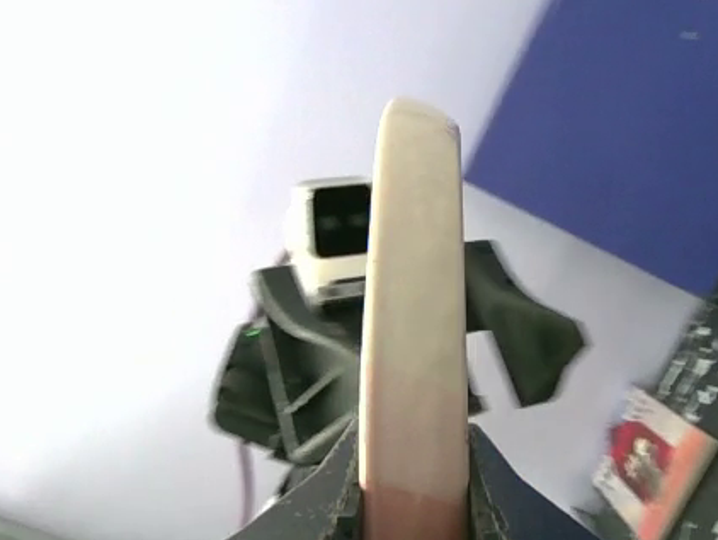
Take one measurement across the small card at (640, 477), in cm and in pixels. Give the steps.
True span ≈ 12.5 cm
Endpoints: (620, 513), (676, 416)
Span in the image = √((676 - 620)² + (513 - 416)²) = 112 px
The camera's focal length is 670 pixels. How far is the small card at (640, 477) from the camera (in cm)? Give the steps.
Distance from the camera = focal length · true span / span in the image = 670 · 12.5 / 112 = 74.8 cm
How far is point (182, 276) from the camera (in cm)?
74.9
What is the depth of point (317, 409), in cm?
31.2
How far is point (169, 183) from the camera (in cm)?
72.1
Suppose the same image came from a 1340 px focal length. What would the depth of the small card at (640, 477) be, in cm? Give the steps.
Distance from the camera = focal length · true span / span in the image = 1340 · 12.5 / 112 = 149.6 cm
